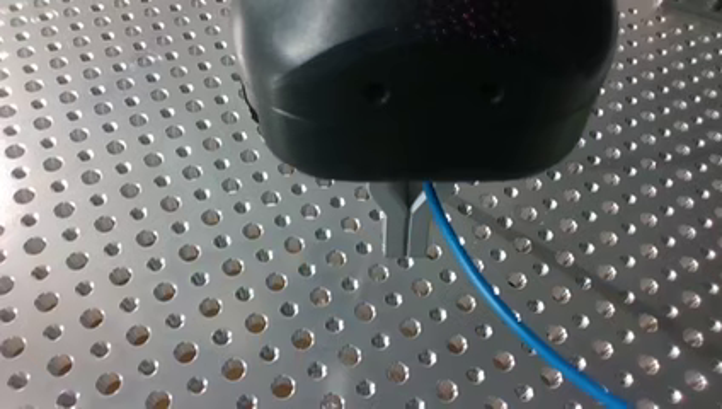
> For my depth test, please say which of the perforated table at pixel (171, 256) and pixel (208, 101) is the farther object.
Pixel (208, 101)
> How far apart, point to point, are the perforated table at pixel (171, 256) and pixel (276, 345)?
Roughly 2.4 inches
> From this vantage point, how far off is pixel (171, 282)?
Roughly 8.6 inches
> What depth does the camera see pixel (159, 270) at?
Roughly 8.7 inches
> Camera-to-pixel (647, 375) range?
Roughly 8.6 inches
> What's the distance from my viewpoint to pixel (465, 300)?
Roughly 9.0 inches
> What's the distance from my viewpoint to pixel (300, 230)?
Roughly 9.4 inches
